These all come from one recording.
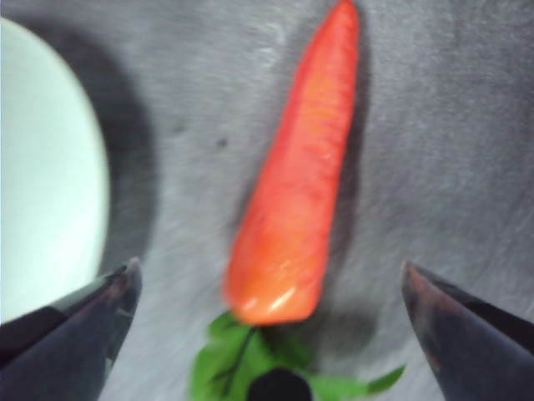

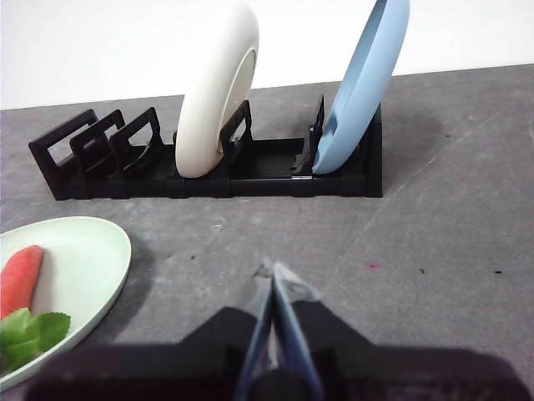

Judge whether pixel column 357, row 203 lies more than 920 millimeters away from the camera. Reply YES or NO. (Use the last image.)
NO.
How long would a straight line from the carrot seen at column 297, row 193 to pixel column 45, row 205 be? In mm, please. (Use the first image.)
139
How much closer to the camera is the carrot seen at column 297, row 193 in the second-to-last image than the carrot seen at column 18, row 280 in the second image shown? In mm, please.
165
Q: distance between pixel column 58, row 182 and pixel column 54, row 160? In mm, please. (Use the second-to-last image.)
12
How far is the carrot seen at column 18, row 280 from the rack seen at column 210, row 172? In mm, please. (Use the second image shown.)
203
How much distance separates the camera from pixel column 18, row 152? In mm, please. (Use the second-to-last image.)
204
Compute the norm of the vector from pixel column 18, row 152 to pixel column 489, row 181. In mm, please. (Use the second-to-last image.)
235
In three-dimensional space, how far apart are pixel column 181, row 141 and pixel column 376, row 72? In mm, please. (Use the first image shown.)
99
